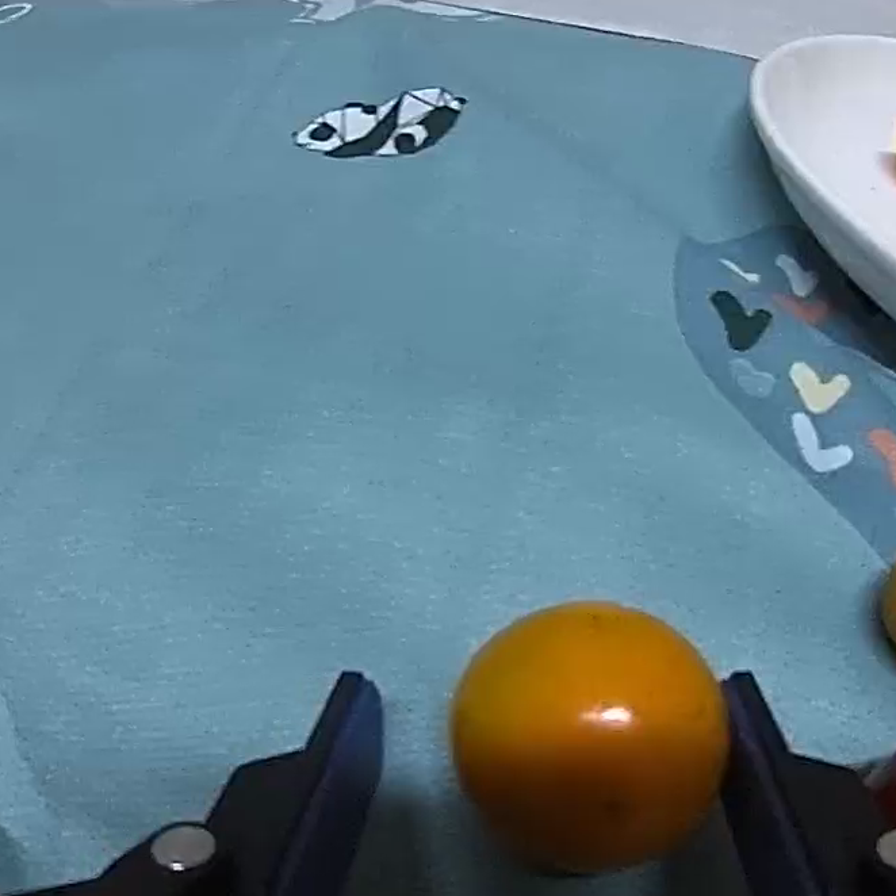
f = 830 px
Prompt: open gripper how much for the orange located at x=592, y=753?
[A] 13.4 cm
[B] 1.9 cm
[C] 3.6 cm
[D] 7.0 cm
Response: [C]

